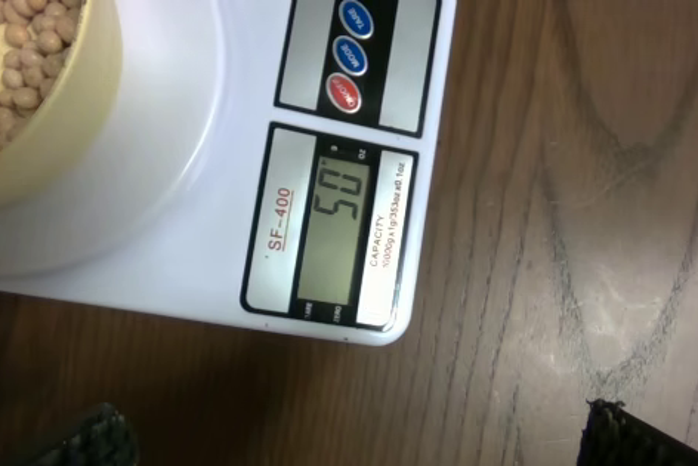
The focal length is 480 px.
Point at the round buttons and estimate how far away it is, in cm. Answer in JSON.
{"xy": [346, 58], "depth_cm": 17.9}
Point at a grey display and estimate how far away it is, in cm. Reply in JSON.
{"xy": [340, 222], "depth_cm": 17.5}
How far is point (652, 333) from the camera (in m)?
0.20
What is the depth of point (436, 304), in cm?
19.6
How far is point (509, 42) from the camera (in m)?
0.21
